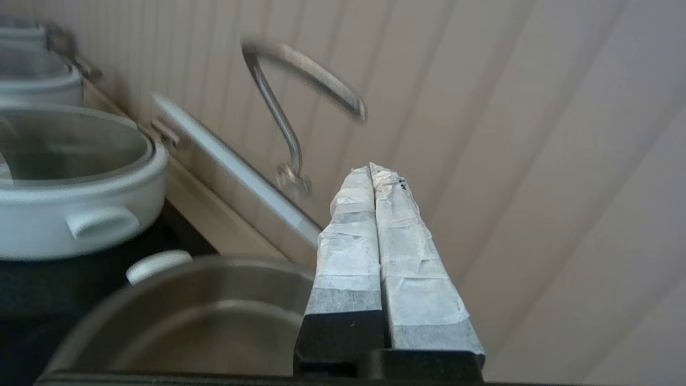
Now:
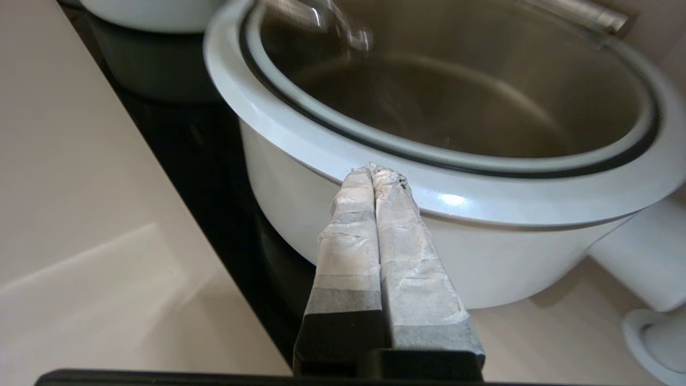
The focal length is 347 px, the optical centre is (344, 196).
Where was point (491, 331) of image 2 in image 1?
out of view
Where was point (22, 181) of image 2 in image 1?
out of view
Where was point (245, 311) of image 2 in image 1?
out of view
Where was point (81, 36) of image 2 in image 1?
out of view
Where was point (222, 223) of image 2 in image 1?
out of view
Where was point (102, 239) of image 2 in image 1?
out of view
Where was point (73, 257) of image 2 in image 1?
out of view
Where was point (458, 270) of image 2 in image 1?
out of view
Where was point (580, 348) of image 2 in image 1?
out of view
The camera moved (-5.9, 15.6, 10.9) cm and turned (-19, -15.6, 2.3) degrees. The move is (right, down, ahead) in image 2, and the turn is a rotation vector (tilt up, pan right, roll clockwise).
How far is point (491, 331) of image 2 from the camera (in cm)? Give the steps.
In image 1: out of view, so can't triangulate
Depth: about 23.5 cm
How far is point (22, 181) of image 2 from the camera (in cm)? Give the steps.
In image 1: out of view, so can't triangulate
Depth: about 28.7 cm
